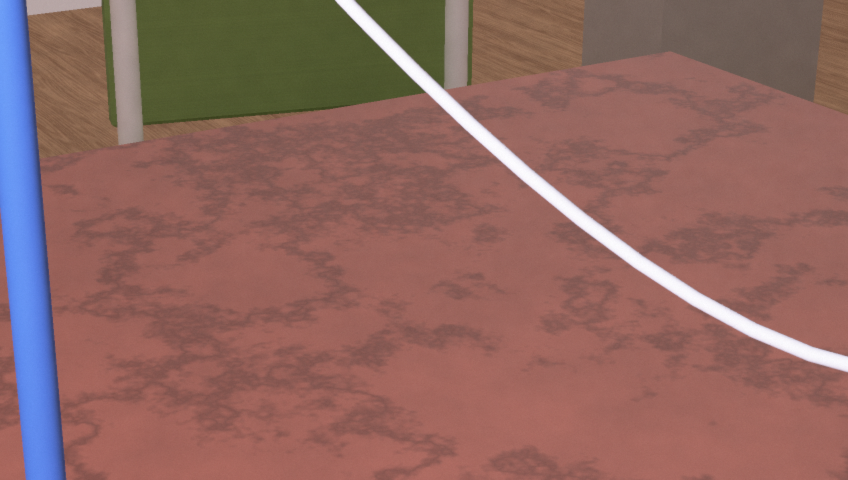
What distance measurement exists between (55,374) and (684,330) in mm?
408

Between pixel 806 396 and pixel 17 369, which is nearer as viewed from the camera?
pixel 17 369

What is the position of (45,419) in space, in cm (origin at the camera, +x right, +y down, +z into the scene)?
(-11.7, 5.6, 50.8)

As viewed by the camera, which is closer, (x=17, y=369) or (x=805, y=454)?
(x=17, y=369)

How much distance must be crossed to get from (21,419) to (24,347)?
0.087 feet

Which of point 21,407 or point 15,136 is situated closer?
point 15,136

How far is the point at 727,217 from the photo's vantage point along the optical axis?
98.1 cm

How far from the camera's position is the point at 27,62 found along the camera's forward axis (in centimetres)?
46.9

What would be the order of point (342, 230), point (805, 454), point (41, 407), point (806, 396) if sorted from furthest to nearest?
point (342, 230)
point (806, 396)
point (805, 454)
point (41, 407)

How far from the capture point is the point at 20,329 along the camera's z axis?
49.7 centimetres

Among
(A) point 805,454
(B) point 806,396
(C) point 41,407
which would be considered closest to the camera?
(C) point 41,407

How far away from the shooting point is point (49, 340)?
0.501m

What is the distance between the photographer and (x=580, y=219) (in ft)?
1.313

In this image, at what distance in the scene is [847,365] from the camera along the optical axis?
0.380 m

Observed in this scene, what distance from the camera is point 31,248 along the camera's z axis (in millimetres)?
487

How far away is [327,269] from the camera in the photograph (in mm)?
902

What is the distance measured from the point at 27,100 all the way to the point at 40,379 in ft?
0.291

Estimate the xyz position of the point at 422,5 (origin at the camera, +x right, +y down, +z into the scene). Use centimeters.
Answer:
(-0.2, -26.7, 186.9)

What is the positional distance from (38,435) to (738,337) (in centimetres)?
42.1

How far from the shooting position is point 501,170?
1057mm

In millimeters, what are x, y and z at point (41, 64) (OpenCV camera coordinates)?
(-958, -439, 4104)

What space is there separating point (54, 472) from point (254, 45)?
134.3cm

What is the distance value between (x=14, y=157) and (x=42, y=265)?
0.036 metres
